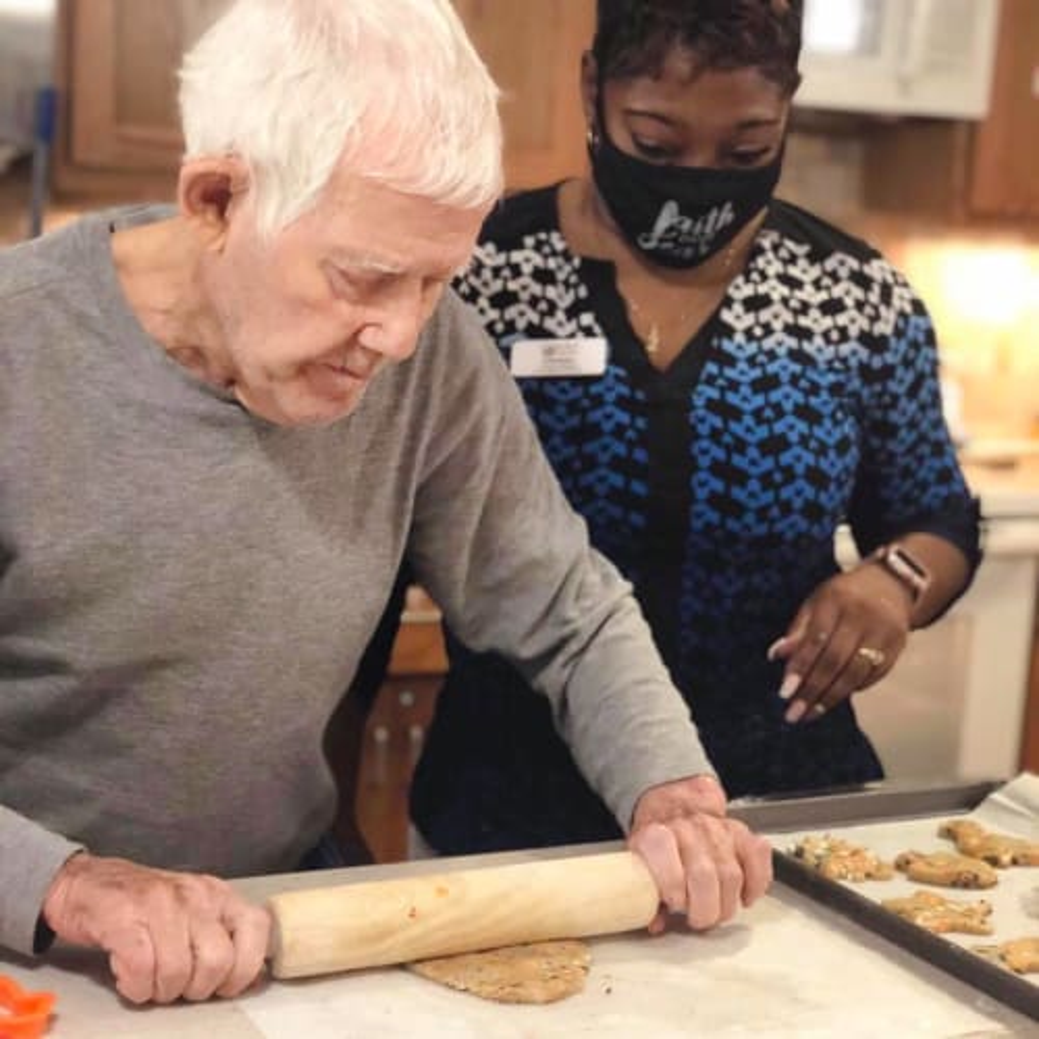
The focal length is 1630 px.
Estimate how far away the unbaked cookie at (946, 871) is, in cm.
123.6
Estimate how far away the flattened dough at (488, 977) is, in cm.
103.8
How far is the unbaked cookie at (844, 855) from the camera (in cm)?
123.7
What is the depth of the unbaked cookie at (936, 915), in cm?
114.9
